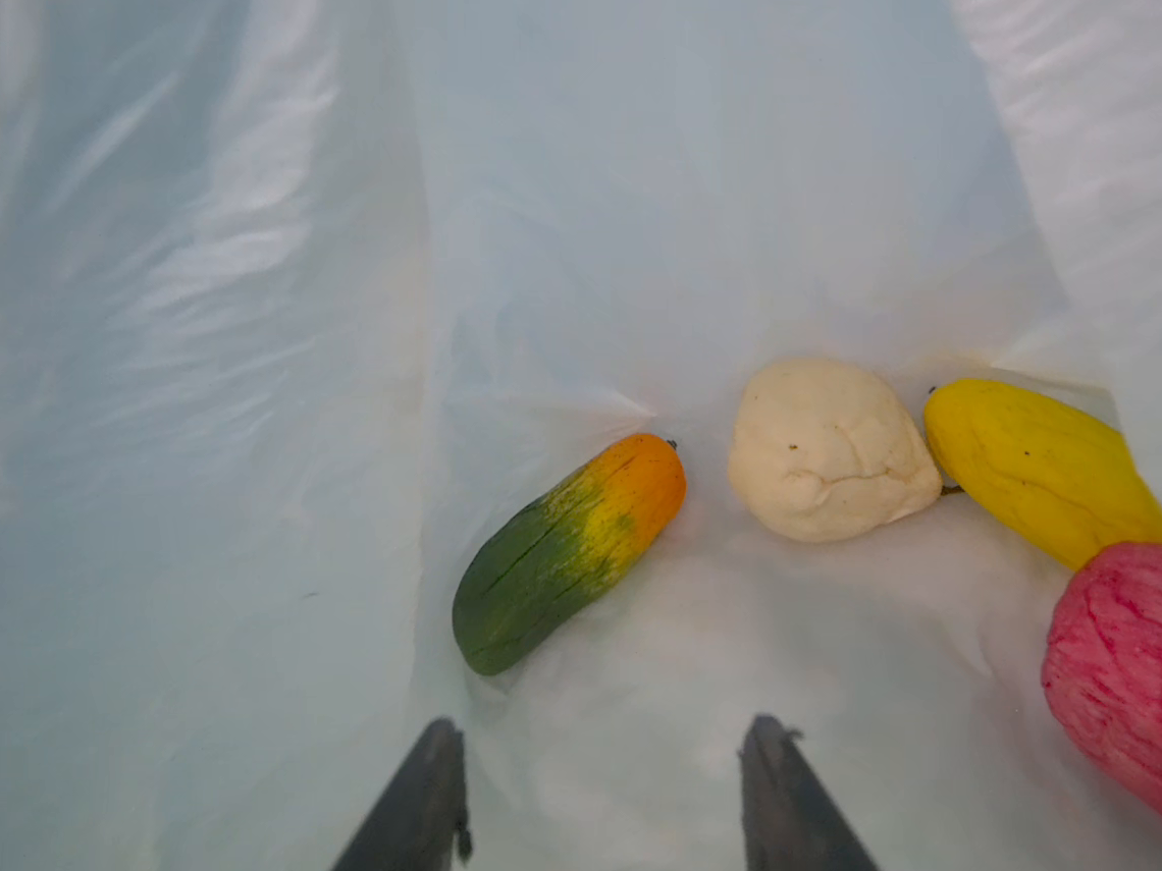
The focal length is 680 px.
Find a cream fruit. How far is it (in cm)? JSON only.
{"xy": [828, 450], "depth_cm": 27.5}
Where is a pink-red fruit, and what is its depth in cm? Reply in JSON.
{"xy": [1144, 689], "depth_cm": 19.1}
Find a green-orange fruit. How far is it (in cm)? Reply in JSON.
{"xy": [568, 552], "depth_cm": 30.1}
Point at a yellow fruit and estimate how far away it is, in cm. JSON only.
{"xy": [1045, 467], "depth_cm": 25.4}
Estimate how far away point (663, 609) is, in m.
0.309
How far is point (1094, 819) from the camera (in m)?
0.212
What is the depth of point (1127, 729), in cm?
19.3
